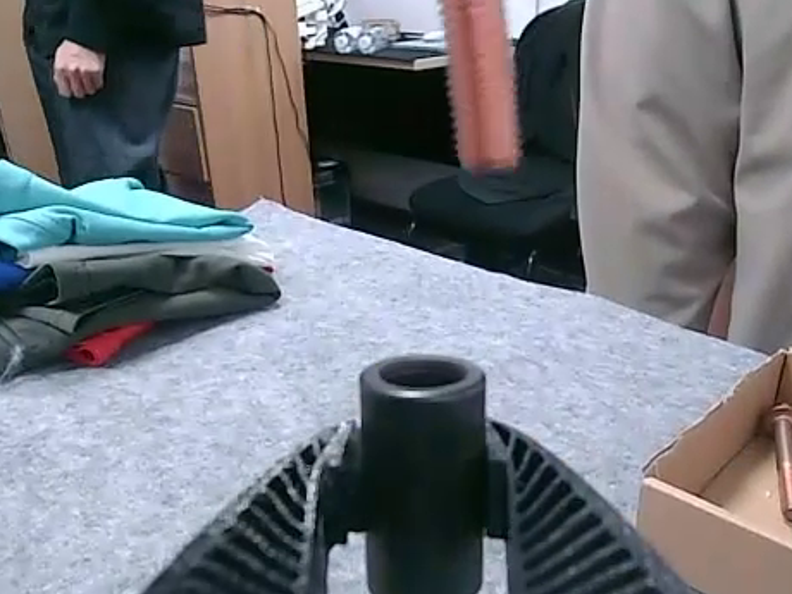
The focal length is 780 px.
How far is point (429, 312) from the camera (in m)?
0.54
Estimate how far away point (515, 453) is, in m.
0.13
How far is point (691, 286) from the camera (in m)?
0.74
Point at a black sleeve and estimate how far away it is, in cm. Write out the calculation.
Location: (422, 484)
Edges: (358, 484), (488, 484)
Size in the image = 488 - 358 = 130 px
True size ~ 2.1 cm
Distance = focal length * true size / size in the image = 780 * 2.1 / 130 = 12.6 cm
